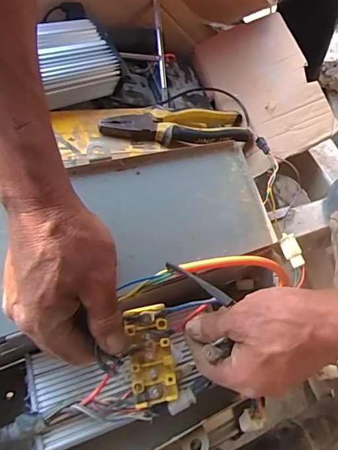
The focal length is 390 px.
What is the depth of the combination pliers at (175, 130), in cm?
48.4
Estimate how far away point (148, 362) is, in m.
0.34
